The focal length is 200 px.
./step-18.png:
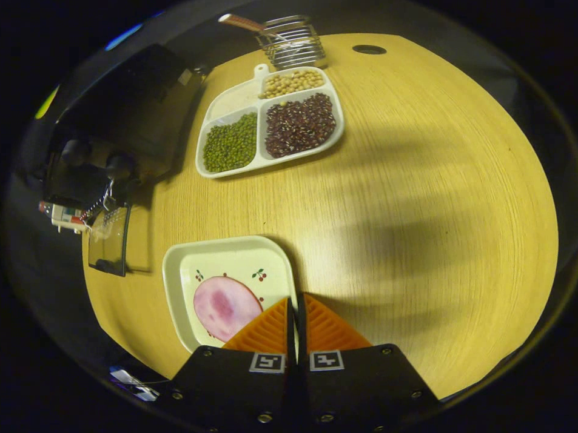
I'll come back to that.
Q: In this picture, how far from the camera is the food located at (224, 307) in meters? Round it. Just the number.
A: 0.16
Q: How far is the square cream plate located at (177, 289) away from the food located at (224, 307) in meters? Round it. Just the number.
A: 0.07
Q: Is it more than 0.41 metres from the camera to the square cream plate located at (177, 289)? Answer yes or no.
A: no
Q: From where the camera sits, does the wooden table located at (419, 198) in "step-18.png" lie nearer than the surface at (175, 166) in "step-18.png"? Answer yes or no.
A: yes
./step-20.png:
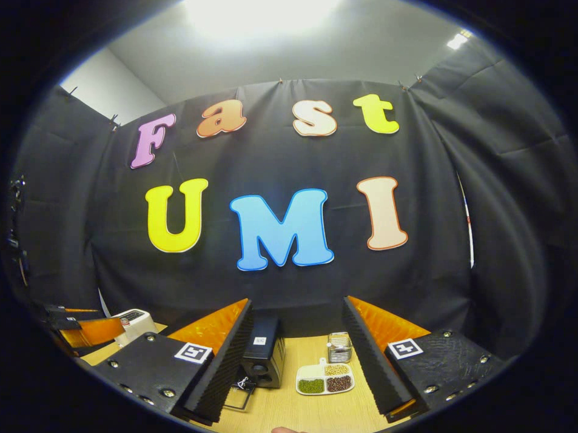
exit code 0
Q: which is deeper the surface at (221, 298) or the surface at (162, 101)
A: surface at (162, 101)
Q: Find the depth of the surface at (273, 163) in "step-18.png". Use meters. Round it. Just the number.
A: 0.16
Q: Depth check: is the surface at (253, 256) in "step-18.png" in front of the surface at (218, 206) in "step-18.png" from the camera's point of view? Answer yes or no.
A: yes
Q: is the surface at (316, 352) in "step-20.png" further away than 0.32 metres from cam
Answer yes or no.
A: yes
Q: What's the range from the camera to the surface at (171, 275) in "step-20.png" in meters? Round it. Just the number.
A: 0.64
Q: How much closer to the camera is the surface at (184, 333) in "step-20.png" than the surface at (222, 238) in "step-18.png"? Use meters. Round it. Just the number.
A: 0.10
